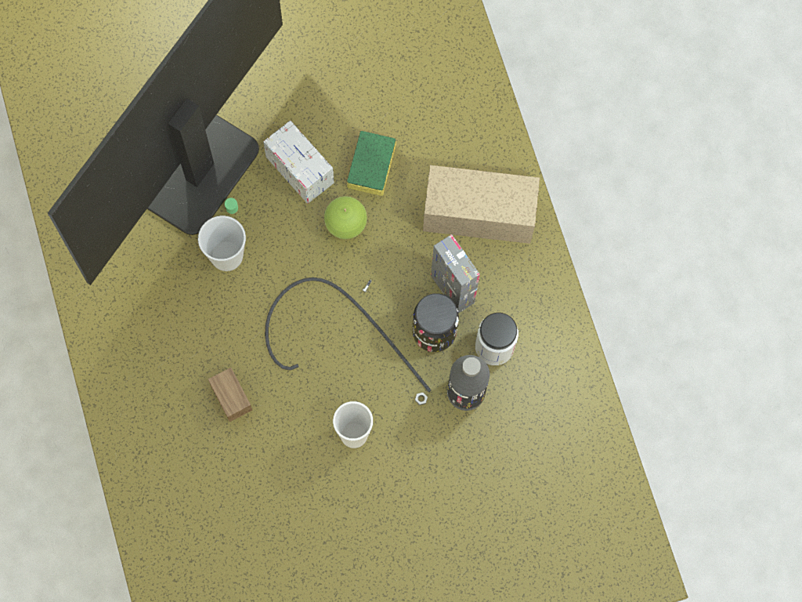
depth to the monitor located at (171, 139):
2.91 m
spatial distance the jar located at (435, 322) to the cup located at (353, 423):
0.24 m
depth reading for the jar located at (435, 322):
2.93 m
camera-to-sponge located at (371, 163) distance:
3.10 m
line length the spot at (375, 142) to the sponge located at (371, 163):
0.04 m
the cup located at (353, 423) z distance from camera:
2.99 m
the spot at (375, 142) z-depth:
3.11 m
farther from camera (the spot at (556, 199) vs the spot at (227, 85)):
The spot at (556, 199)
